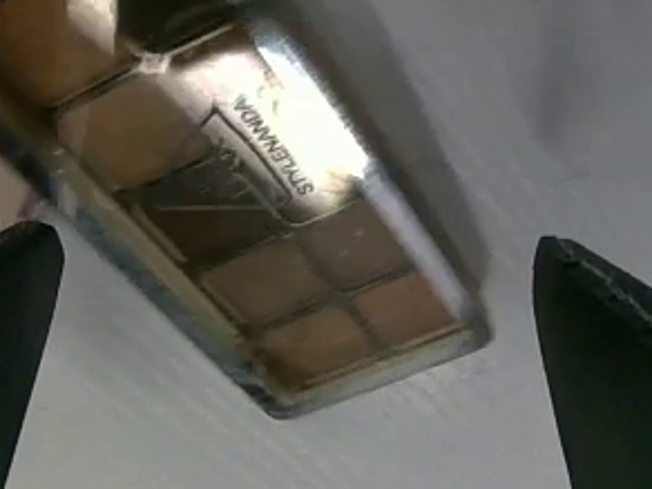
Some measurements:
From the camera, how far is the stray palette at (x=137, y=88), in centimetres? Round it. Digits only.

14

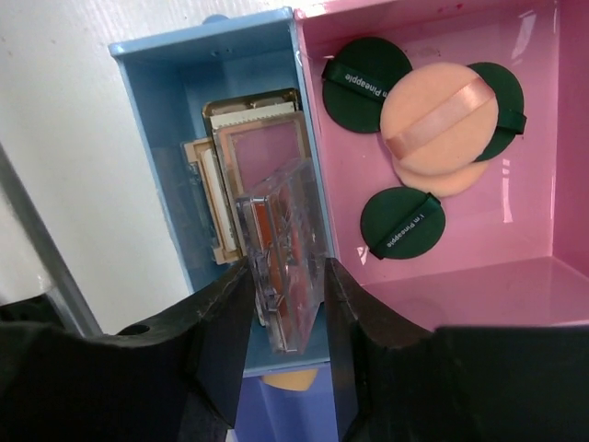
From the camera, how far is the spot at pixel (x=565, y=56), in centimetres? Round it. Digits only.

20

